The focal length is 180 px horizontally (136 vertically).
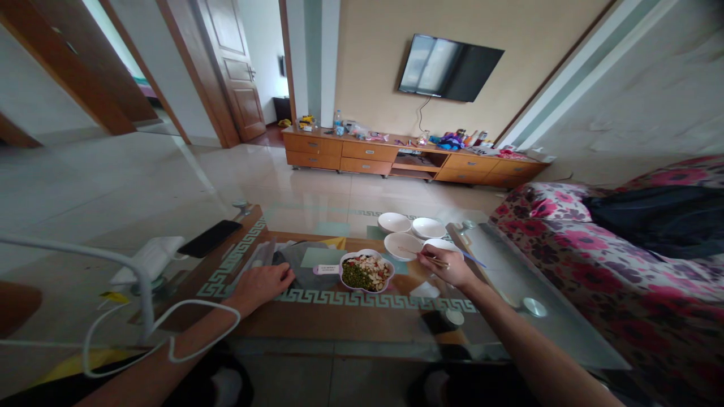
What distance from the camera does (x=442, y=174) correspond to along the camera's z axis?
1.882 metres

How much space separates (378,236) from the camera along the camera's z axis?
25.49 inches

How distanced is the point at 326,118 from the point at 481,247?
2.009 meters

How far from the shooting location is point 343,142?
5.250ft

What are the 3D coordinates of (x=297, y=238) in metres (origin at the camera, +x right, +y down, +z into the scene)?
(-0.340, 0.255, 0.980)

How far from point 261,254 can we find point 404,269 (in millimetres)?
652

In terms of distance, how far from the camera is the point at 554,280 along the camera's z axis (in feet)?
2.997

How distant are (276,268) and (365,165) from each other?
156.2 centimetres

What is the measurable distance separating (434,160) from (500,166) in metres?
0.672

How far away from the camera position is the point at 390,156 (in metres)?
1.726

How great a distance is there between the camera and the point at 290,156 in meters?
1.736

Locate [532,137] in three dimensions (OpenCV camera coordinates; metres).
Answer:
(1.988, -1.018, 2.015)

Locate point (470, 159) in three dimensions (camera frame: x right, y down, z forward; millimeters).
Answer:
(1119, -594, 1762)

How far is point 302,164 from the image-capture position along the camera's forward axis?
1.795 meters

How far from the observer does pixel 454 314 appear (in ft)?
1.756

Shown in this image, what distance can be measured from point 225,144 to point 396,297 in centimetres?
277.7

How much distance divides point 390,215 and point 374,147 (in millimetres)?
1256

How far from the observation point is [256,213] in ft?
2.552
